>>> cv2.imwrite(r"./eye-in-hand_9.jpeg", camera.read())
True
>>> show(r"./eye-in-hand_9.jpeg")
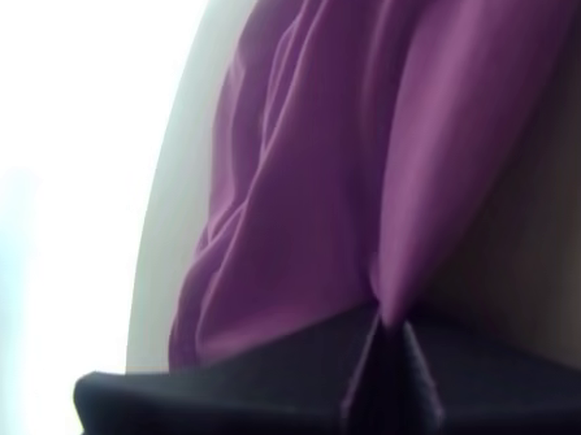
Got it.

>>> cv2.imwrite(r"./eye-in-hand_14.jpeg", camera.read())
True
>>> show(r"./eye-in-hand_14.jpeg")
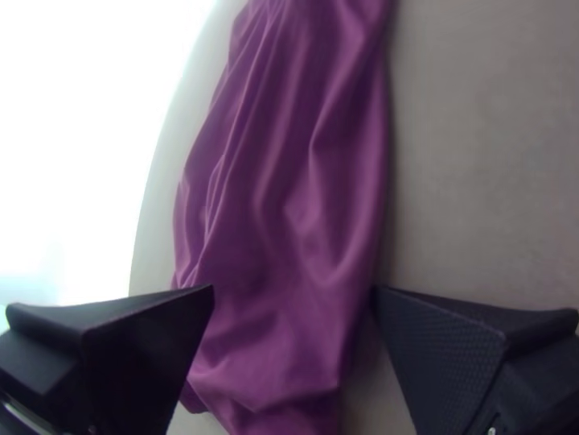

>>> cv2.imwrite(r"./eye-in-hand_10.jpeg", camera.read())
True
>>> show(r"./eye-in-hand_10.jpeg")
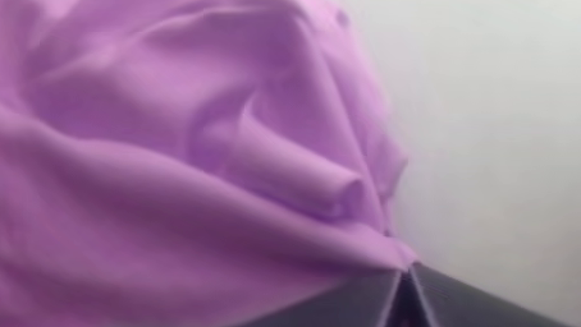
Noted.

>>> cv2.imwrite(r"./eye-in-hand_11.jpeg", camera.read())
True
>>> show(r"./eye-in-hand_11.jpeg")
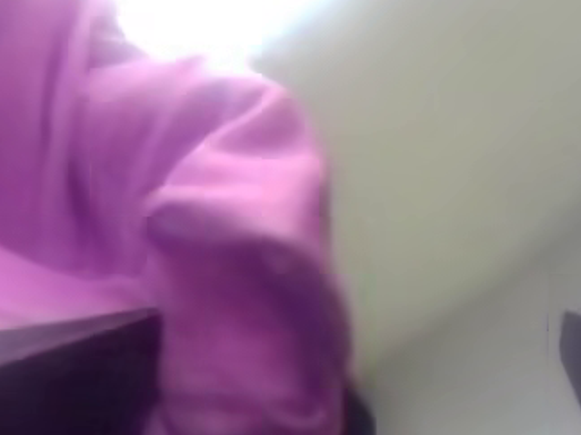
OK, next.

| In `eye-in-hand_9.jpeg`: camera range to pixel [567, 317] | 0.072m |
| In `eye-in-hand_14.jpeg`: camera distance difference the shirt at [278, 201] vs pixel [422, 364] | 0.070m |
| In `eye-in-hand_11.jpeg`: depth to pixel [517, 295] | 1.334m |
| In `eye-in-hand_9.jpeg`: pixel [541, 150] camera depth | 0.082m |
